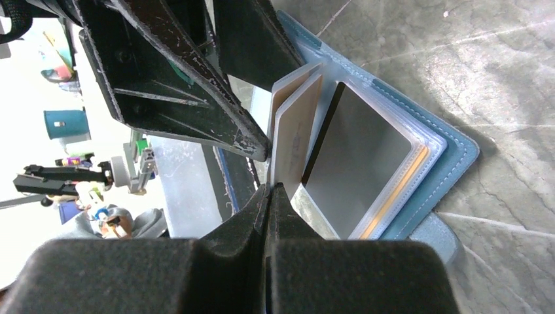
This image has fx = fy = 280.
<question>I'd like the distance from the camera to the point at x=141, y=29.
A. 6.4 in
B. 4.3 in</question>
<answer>B</answer>
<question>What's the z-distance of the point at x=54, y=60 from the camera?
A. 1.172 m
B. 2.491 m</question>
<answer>B</answer>
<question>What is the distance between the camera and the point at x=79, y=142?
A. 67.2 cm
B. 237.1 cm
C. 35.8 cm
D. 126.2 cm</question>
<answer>B</answer>
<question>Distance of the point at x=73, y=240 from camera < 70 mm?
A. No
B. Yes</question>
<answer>B</answer>
